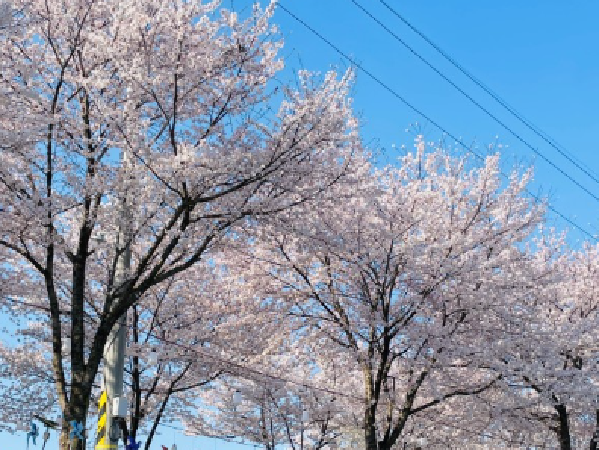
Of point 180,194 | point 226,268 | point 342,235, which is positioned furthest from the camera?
point 226,268

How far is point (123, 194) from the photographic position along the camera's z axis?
13.9 meters

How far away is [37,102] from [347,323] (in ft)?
27.6

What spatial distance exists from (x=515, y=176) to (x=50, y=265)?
12395 mm

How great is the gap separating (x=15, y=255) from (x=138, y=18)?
7.63m

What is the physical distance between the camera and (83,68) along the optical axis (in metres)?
14.8

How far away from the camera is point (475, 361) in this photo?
1989cm

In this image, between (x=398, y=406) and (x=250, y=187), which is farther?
(x=398, y=406)

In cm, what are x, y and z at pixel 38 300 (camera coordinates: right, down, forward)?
(-591, 172, 2003)

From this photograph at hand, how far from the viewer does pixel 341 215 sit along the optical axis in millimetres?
18952

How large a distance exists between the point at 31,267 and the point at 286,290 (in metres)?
6.00

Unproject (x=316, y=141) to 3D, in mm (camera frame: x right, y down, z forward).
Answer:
(314, -1474, 15513)

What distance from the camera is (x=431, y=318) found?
19.6 meters

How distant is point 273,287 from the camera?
20412 millimetres

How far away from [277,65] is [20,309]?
28.4 ft

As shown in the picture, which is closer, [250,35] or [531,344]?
[250,35]

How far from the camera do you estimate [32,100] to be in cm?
1444

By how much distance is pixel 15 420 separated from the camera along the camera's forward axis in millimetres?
20685

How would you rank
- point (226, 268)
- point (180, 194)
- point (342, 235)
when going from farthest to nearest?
point (226, 268) > point (342, 235) > point (180, 194)

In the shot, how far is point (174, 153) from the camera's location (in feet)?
48.9

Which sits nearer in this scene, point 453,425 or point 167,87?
point 167,87

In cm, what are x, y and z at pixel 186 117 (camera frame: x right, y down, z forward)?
(-197, -188, 1541)

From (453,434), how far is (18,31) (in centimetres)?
1645
